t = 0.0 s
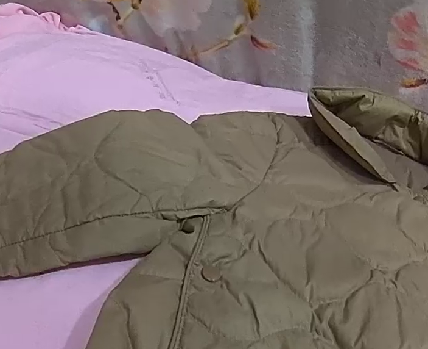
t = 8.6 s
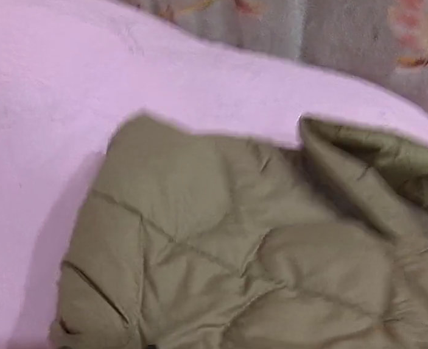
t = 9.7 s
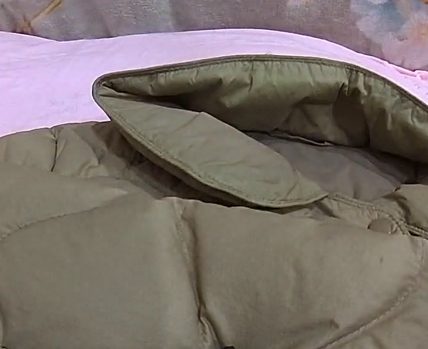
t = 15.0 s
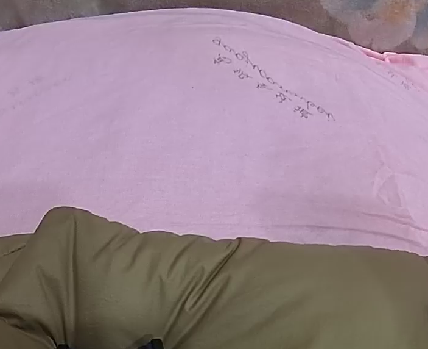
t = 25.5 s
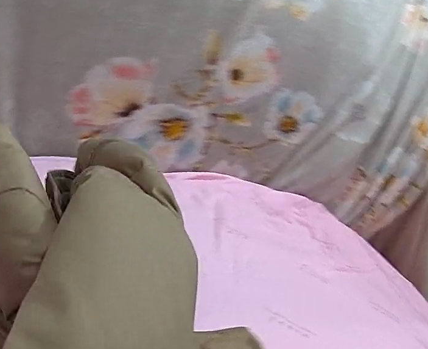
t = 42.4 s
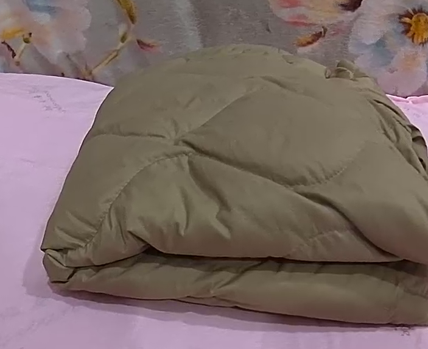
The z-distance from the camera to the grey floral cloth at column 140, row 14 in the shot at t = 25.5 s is 710 millimetres.
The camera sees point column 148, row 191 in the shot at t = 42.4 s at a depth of 184 millimetres.
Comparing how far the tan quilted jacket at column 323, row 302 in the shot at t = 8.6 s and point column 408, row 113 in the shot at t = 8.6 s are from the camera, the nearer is the tan quilted jacket at column 323, row 302 in the shot at t = 8.6 s.
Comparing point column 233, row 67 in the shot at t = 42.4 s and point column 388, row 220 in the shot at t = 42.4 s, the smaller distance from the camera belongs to point column 388, row 220 in the shot at t = 42.4 s.
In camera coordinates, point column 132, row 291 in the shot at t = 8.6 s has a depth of 141 millimetres.
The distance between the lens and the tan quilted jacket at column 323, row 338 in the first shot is 220 millimetres.
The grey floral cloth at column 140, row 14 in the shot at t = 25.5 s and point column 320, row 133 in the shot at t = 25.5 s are 582 millimetres apart.
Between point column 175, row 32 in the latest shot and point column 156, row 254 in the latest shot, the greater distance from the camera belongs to point column 175, row 32 in the latest shot.
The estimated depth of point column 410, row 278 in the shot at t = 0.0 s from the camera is 281 millimetres.
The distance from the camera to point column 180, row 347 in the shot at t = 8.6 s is 132 millimetres.
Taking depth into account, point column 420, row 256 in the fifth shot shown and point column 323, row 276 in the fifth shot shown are 591 millimetres apart.
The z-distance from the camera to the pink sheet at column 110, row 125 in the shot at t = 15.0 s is 216 millimetres.
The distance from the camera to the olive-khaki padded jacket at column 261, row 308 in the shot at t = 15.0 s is 115 millimetres.
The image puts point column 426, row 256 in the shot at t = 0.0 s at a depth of 316 millimetres.
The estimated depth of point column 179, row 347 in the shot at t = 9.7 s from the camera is 104 millimetres.
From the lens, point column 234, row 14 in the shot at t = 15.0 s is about 366 millimetres away.
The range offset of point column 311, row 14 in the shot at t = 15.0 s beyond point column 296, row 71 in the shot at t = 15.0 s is 109 millimetres.
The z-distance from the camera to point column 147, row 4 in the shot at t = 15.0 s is 371 millimetres.
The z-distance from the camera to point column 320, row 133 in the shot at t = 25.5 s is 1037 millimetres.
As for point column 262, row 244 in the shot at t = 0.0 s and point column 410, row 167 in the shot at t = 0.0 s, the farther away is point column 410, row 167 in the shot at t = 0.0 s.
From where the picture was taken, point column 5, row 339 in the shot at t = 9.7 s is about 97 millimetres away.
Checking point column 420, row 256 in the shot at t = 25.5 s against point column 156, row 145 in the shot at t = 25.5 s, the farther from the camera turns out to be point column 420, row 256 in the shot at t = 25.5 s.
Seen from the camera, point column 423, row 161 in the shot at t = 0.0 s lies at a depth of 452 millimetres.
